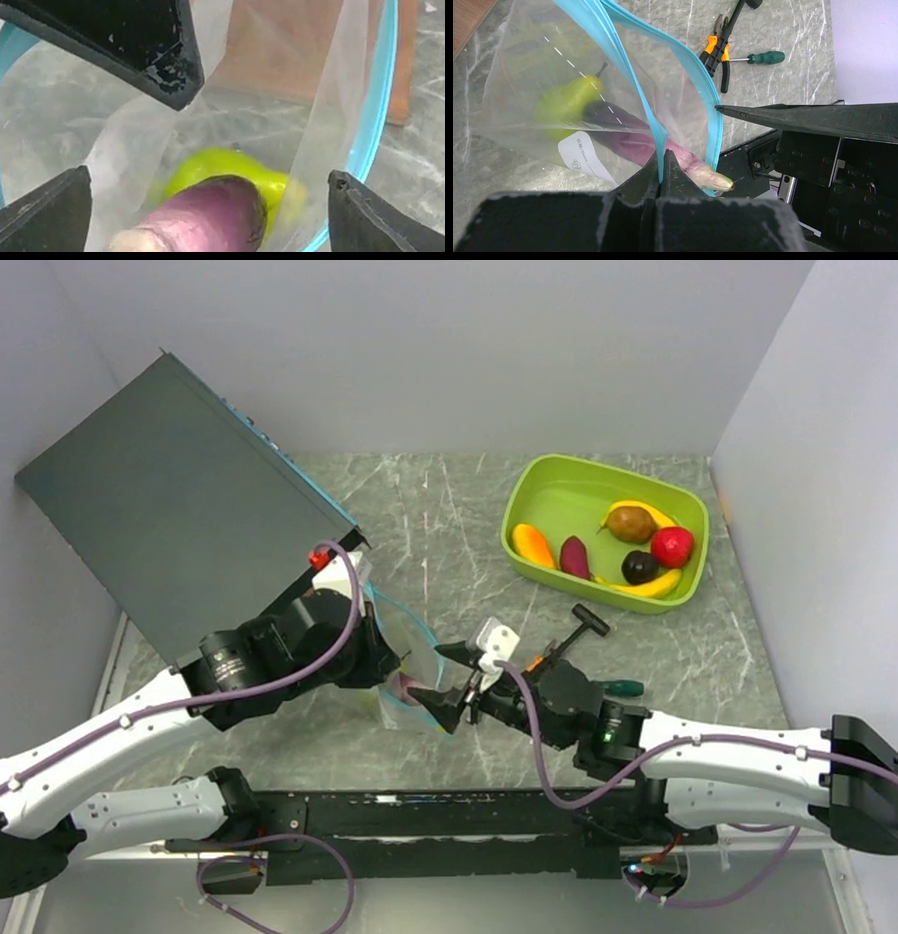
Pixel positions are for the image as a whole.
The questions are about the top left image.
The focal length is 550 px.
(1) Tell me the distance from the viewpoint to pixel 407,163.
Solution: Around 41.0 centimeters
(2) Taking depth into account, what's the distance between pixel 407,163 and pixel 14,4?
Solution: Around 33.9 centimeters
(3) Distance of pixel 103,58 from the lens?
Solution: Around 14.9 centimeters
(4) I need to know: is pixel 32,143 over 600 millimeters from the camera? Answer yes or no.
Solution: No
